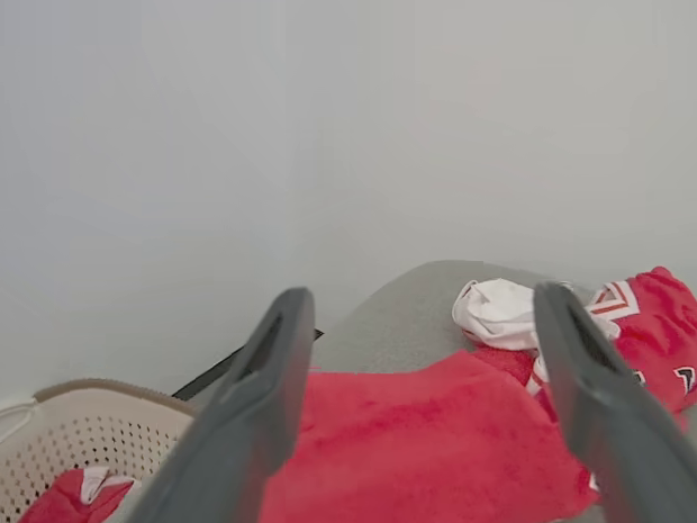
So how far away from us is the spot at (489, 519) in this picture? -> I'd estimate 26.4 cm.
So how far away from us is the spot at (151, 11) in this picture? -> I'd estimate 60.0 cm.
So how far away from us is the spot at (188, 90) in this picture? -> I'd estimate 67.7 cm.
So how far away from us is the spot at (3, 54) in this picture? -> I'd estimate 50.8 cm.
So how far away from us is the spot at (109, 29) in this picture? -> I'd estimate 57.3 cm.
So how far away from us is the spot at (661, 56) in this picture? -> I'd estimate 50.6 cm.
